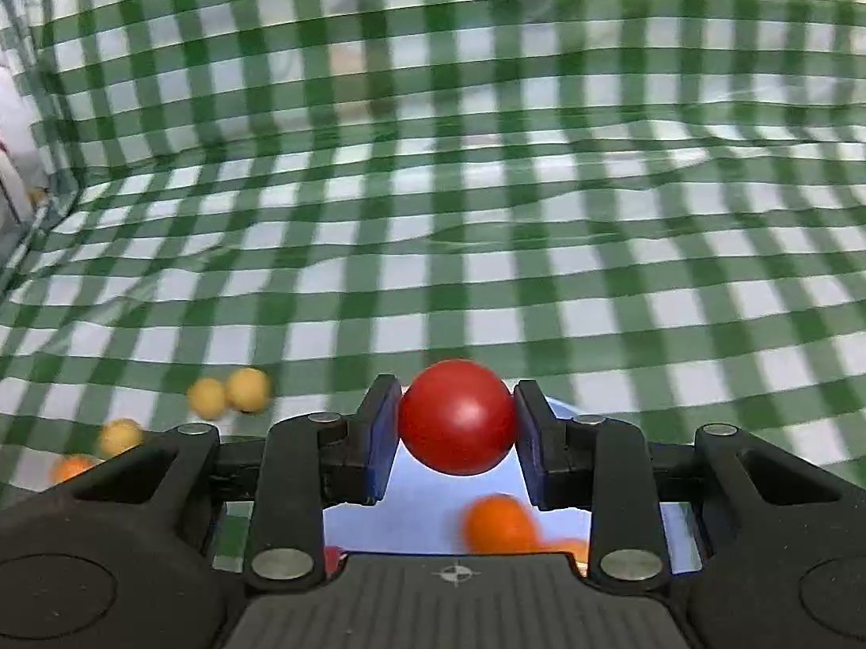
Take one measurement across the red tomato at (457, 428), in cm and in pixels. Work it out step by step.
Actual size ≈ 2.8 cm
Opposite edges: (457, 359), (457, 476)
Apparent size = 476 − 359 = 117 px
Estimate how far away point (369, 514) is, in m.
0.281
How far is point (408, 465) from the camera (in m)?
0.303
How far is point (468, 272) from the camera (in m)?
0.421
